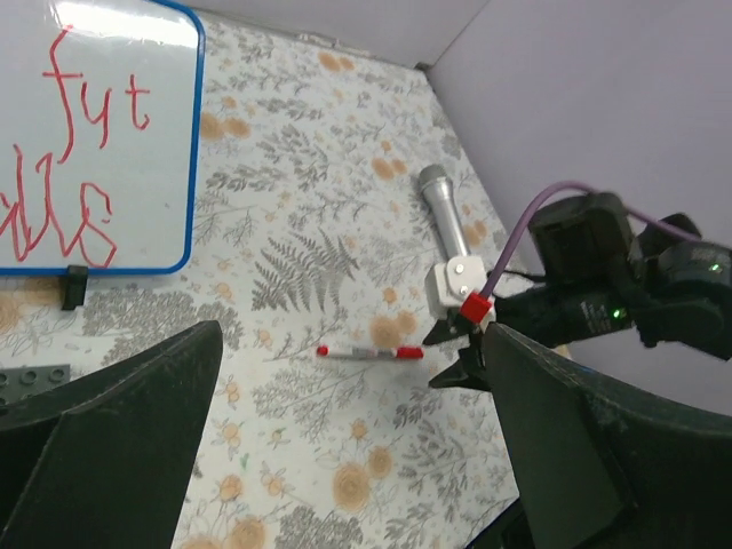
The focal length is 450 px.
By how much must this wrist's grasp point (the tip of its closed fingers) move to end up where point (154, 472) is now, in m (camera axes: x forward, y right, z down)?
(-0.048, -0.045, 0.026)

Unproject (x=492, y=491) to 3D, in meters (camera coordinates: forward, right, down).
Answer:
(0.514, 0.156, 0.245)

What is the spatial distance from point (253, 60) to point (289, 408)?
46.0cm

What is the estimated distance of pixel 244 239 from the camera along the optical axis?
0.466 metres

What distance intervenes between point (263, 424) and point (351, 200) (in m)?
0.313

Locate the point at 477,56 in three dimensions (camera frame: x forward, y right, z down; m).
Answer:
(0.844, 0.229, -0.421)

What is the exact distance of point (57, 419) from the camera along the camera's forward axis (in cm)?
7.1

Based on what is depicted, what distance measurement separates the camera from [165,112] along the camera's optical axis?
348 millimetres

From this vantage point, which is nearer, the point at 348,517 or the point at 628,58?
the point at 348,517

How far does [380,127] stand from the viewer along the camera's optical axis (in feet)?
2.313

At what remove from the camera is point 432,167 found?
2.186 feet

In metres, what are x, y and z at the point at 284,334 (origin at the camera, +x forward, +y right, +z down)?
(0.445, -0.072, 0.055)

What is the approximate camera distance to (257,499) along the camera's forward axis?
0.364m

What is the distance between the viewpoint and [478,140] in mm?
865

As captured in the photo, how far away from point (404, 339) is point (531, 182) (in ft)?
1.448

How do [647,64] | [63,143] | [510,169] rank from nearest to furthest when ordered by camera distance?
1. [63,143]
2. [647,64]
3. [510,169]

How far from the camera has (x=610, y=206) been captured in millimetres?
312

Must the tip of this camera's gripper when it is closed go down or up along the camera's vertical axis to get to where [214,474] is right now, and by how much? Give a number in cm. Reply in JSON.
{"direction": "down", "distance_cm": 13.7}

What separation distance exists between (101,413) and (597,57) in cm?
83.4

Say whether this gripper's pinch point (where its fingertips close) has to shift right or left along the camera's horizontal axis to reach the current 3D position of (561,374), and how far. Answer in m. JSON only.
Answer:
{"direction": "right", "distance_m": 0.046}

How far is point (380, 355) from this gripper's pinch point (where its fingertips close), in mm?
362

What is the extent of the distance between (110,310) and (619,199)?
400 millimetres

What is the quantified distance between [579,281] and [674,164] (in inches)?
17.13

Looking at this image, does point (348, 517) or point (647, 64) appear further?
point (647, 64)

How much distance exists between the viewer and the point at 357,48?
79.6cm

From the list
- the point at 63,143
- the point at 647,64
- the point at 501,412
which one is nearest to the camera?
the point at 501,412

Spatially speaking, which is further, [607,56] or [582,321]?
[607,56]
